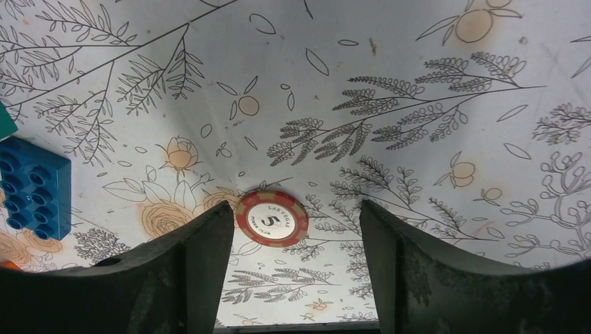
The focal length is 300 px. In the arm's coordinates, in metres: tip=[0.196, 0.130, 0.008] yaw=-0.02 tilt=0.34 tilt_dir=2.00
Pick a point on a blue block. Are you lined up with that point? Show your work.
Blue block: pixel (35, 170)
Where the gripper would land: (298, 200)
Gap right in the image ≈ -0.137 m
Gap up in the image ≈ 0.013 m
Image right, in the arm's axes = (cos(yaw), sin(yaw)) = (cos(-0.02), sin(-0.02)) = (1.000, -0.020)
Image up, in the arm's axes = (-sin(yaw), cos(yaw)) = (0.020, 1.000)
Move = gap right * image right + gap up * image up = -0.137 * (1.000, -0.020) + 0.013 * (0.020, 1.000) = (-0.137, 0.016) m
Target = tip + move = (0.196, 0.130) + (-0.137, 0.016) = (0.059, 0.146) m
Length of the move = sqrt((-0.137)^2 + 0.016^2) = 0.138 m
Lined up (within 0.02 m)? 0.138 >= 0.02, so no
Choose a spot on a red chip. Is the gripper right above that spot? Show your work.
Red chip: pixel (272, 216)
Where the gripper would land: (298, 200)
Gap right in the image ≈ -0.015 m
Gap up in the image ≈ -0.011 m
Image right, in the arm's axes = (cos(yaw), sin(yaw)) = (cos(-0.02), sin(-0.02)) = (1.000, -0.020)
Image up, in the arm's axes = (-sin(yaw), cos(yaw)) = (0.020, 1.000)
Move = gap right * image right + gap up * image up = -0.015 * (1.000, -0.020) + (-0.011) * (0.020, 1.000) = (-0.015, -0.011) m
Target = tip + move = (0.196, 0.130) + (-0.015, -0.011) = (0.181, 0.119) m
Length of the move = sqrt((-0.015)^2 + (-0.011)^2) = 0.019 m
Lined up (within 0.02 m)? 0.019 < 0.02, so yes
